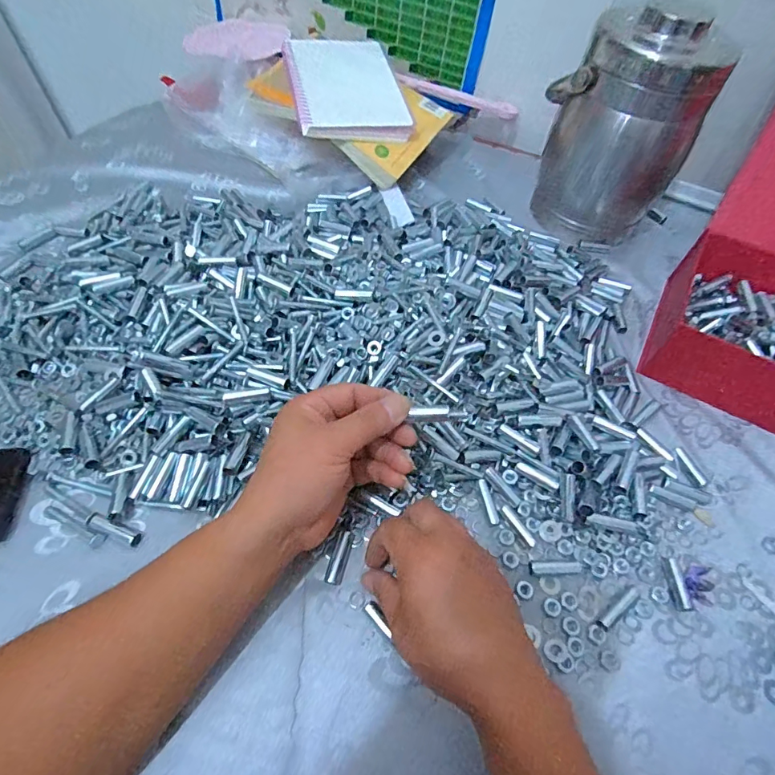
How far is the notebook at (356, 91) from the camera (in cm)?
63.3
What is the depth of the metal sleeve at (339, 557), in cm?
35.6
